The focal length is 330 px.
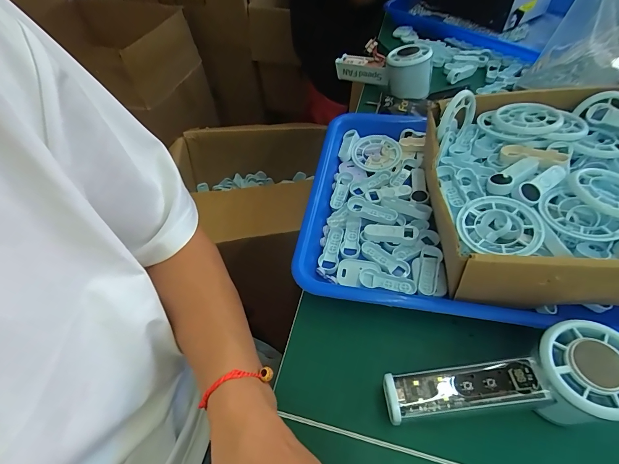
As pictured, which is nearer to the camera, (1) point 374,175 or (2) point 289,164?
(1) point 374,175

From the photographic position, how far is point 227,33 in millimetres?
1143

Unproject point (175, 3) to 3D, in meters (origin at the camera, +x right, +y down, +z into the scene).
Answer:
(-0.448, -0.765, 1.112)

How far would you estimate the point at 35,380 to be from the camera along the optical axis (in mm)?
173

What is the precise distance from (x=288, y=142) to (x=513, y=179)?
0.64 metres

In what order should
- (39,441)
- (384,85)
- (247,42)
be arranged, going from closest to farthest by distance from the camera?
(39,441), (384,85), (247,42)

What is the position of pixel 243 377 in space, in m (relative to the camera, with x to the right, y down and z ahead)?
(-0.045, 0.099, 0.225)

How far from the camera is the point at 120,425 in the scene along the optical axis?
23.1 centimetres

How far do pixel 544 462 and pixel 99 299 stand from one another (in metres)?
0.31

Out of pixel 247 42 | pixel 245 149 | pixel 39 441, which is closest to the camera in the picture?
pixel 39 441

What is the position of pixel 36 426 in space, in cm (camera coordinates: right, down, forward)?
(-14.5, 10.3, 17.6)

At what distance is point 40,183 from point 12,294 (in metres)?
0.06

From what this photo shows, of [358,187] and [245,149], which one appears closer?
[358,187]

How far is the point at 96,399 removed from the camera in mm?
208

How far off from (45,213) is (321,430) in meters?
0.23

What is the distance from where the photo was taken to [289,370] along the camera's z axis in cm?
26.6

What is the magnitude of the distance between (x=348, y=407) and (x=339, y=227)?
16.0 centimetres

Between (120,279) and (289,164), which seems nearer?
(120,279)

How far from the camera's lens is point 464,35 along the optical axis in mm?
516

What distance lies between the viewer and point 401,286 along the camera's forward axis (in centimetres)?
29.8

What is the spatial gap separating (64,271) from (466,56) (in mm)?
575

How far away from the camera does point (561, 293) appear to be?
9.26 inches

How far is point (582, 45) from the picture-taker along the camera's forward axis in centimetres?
34.3
